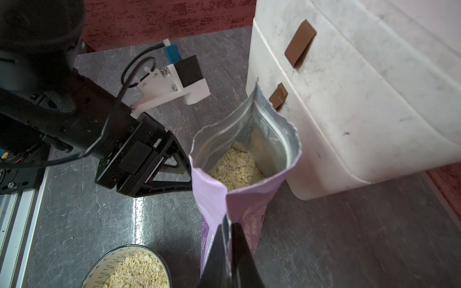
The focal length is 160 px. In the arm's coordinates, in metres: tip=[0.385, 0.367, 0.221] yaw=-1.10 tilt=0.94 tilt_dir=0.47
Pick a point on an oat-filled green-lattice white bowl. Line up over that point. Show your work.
Oat-filled green-lattice white bowl: pixel (132, 266)
Spot straight below the gripper: (228, 231)
Error right in the picture ≈ -0.134 m
Error up in the picture ≈ -0.042 m
Picture right, in the arm's axes = (cos(yaw), sin(yaw)) = (cos(-1.10), sin(-1.10)) = (0.454, -0.891)
Picture up, in the arm's axes = (-sin(yaw), cos(yaw)) = (0.891, 0.454)
Move = error right × picture right + error up × picture up = -0.134 × (0.454, -0.891) + (-0.042) × (0.891, 0.454) = (-0.098, 0.100) m
Goal = tip + move = (0.385, 0.367) + (-0.098, 0.100) = (0.287, 0.467) m
Length of the move = √((-0.098)² + 0.100²) = 0.140 m
Lined up before moving (within 0.02 m)? 0.140 ≥ 0.02, so no
